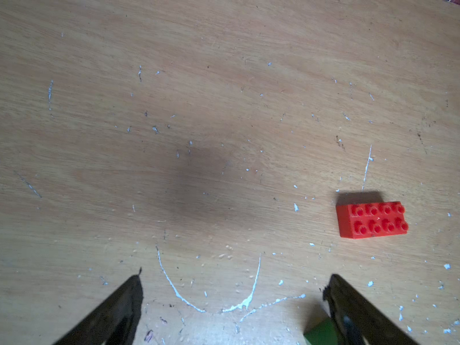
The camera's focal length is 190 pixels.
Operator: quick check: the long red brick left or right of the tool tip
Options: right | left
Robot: right
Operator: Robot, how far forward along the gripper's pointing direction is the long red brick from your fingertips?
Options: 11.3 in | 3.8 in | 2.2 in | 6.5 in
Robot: 3.8 in
